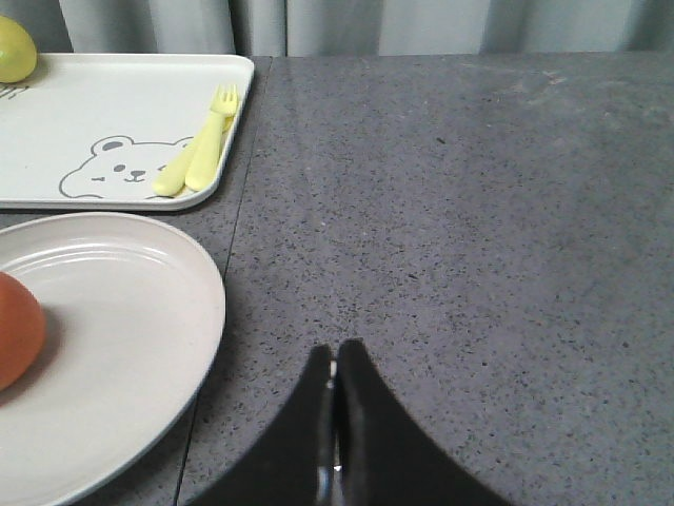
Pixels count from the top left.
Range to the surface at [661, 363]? It's about 29.1 cm away.
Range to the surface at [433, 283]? It's about 33.6 cm away.
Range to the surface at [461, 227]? It's about 37.8 cm away.
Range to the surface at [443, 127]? It's about 48.5 cm away.
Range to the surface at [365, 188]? It's about 41.4 cm away.
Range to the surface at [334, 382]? It's about 9.3 cm away.
